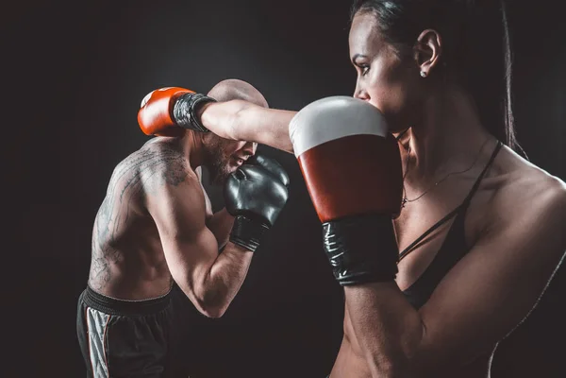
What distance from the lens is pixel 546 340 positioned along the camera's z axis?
2750 millimetres

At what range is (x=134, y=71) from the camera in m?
2.77

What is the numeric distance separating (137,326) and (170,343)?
0.61ft

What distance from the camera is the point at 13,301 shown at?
262 centimetres

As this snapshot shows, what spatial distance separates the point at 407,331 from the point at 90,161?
8.08ft

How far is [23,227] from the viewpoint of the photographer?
2619 mm

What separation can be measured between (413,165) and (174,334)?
1322 millimetres

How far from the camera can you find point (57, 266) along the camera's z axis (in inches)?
106

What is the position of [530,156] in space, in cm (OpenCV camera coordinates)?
(151, -20, 280)

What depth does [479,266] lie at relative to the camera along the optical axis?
737 millimetres

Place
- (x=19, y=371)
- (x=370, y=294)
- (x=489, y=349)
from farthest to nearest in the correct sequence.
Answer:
(x=19, y=371) > (x=489, y=349) > (x=370, y=294)

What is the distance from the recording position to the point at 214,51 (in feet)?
9.43

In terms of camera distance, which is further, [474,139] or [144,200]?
[144,200]

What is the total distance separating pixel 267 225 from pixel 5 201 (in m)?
1.73

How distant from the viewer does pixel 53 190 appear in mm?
2666

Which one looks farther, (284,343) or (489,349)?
(284,343)

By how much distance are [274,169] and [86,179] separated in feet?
4.53

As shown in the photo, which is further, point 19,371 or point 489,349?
point 19,371

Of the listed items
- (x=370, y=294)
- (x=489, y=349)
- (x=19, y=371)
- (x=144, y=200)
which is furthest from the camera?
(x=19, y=371)

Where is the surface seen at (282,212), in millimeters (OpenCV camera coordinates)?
(-3, 154, 3057)

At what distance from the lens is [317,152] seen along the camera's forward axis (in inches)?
27.8

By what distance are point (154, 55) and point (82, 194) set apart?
3.08ft

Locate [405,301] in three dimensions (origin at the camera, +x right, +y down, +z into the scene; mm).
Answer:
(183, 169, 687)
